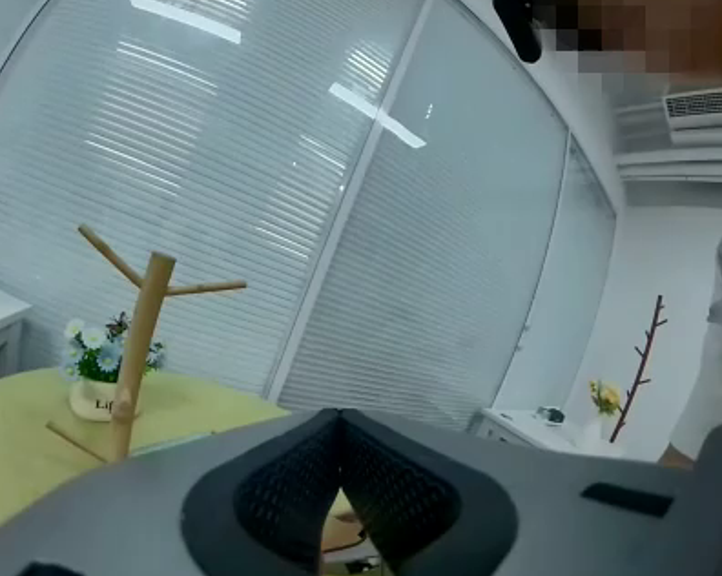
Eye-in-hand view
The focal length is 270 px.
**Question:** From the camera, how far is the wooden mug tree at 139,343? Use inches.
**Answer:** 7.2 inches

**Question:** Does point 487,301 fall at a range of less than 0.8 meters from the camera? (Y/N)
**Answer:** N

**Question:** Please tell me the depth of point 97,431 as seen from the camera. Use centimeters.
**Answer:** 30.3 centimeters

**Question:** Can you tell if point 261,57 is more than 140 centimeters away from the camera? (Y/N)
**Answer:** N

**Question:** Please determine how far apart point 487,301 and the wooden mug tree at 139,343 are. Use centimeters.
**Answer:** 114.8 centimeters

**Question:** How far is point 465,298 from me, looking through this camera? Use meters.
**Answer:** 1.027 meters

